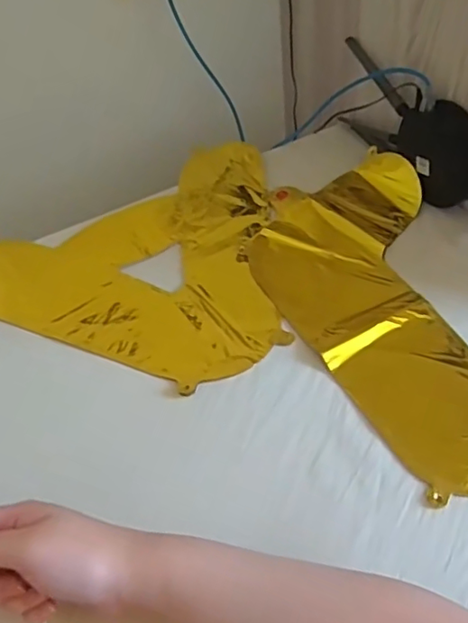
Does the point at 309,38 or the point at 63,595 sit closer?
the point at 63,595

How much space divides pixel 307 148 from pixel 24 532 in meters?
0.578

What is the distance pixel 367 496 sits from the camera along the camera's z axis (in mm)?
457

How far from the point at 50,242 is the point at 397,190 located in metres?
0.415

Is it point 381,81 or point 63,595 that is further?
point 381,81

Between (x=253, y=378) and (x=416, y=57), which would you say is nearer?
(x=253, y=378)

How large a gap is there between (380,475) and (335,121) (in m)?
0.519

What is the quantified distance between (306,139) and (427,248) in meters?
0.263

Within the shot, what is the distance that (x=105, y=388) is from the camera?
54.1cm

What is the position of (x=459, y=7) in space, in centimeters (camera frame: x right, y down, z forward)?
(22.1, -29.8, 54.2)

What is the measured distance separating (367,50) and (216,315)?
0.389 meters

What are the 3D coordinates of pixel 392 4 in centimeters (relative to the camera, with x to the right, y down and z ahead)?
(17.8, -34.4, 62.3)

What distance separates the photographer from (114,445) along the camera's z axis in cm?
51.4

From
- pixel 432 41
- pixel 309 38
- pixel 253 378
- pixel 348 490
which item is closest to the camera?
pixel 348 490

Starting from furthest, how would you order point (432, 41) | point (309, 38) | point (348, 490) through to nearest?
1. point (309, 38)
2. point (432, 41)
3. point (348, 490)

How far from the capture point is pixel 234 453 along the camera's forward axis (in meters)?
0.496

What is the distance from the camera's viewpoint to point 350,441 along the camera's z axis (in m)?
0.486

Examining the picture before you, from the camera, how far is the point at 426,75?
61.8 centimetres

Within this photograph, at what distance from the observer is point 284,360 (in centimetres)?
54.4

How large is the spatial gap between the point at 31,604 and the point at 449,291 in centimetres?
44.8

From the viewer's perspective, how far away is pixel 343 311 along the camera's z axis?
0.574m

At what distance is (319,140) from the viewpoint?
2.561 ft

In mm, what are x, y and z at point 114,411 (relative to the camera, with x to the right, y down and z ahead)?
(-106, 89, 528)
